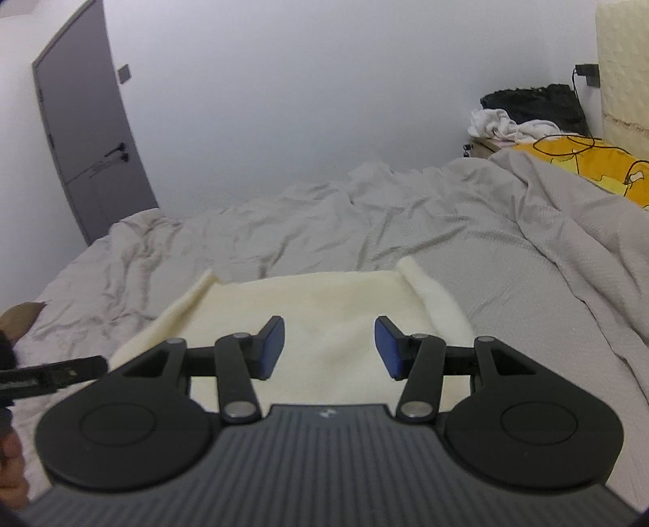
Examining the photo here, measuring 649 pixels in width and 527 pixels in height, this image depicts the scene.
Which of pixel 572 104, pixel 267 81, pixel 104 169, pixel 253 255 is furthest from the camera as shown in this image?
pixel 104 169

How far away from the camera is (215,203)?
1.359 m

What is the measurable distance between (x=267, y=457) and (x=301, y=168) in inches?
48.16

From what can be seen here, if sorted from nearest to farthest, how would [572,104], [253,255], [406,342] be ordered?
1. [406,342]
2. [253,255]
3. [572,104]

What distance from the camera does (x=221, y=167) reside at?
1260 mm

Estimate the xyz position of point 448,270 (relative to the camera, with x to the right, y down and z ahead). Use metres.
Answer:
(0.164, 0.020, 0.405)

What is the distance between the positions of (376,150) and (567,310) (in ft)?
3.139

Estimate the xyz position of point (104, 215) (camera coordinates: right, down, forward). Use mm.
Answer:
(-1461, -259, 1541)

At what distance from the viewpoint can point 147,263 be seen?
661mm

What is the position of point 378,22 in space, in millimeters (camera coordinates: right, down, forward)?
(169, -845, 850)

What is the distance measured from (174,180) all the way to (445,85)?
1.286m

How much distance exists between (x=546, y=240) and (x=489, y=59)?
2.894 ft

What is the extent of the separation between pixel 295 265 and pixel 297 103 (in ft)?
2.708

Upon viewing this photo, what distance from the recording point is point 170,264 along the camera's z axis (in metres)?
0.651

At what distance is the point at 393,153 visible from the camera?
3.610 feet

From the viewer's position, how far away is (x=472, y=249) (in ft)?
1.400

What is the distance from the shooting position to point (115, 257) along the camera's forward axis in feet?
2.259

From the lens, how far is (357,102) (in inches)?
40.48

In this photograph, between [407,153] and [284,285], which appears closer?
[284,285]

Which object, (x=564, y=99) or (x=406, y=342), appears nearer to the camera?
(x=406, y=342)

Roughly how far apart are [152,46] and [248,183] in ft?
2.865

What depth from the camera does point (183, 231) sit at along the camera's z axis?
31.16 inches

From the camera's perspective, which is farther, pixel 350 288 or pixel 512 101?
pixel 512 101
